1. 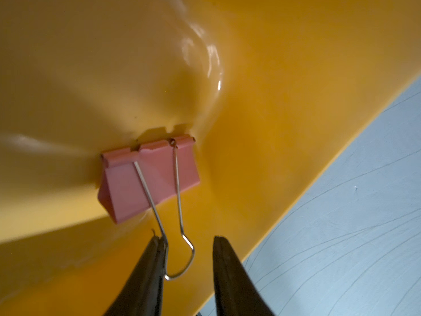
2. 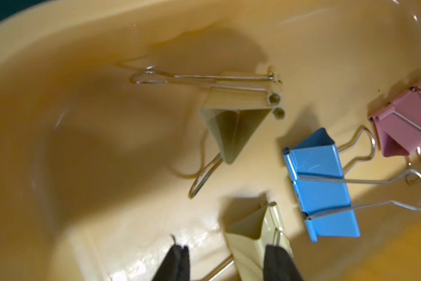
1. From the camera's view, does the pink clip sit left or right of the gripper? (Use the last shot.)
Right.
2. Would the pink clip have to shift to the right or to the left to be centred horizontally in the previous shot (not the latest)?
Right.
